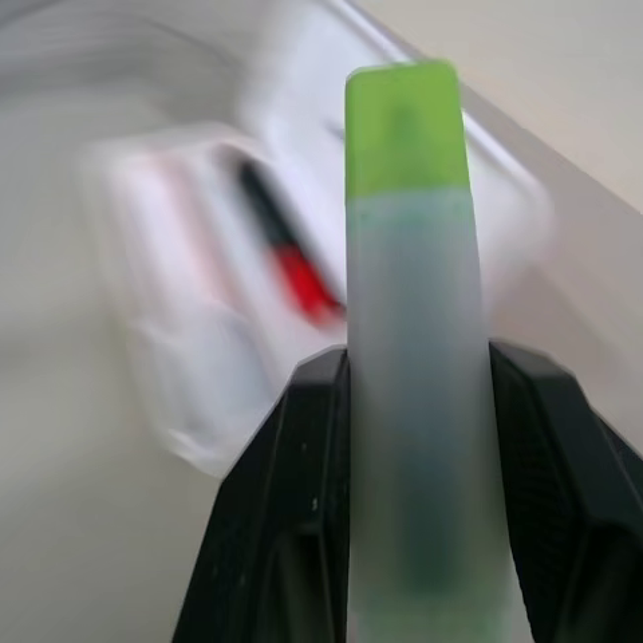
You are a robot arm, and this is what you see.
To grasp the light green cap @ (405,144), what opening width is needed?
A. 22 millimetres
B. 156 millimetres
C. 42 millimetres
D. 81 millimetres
A
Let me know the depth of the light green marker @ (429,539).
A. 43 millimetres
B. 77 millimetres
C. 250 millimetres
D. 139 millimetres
B
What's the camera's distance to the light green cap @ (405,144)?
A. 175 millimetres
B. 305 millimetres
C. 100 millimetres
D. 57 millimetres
C
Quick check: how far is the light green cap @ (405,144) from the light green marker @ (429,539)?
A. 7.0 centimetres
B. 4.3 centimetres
A
